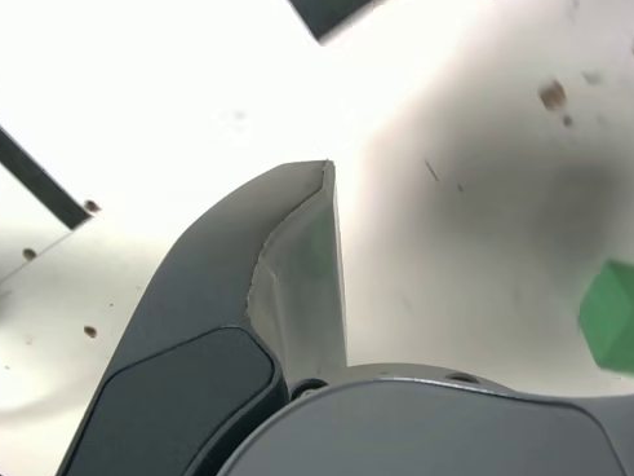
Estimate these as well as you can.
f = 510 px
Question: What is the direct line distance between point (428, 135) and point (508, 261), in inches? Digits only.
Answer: 3.4

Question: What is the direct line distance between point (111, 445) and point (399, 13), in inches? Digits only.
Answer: 7.9

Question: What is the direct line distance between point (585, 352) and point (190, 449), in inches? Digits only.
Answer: 11.6

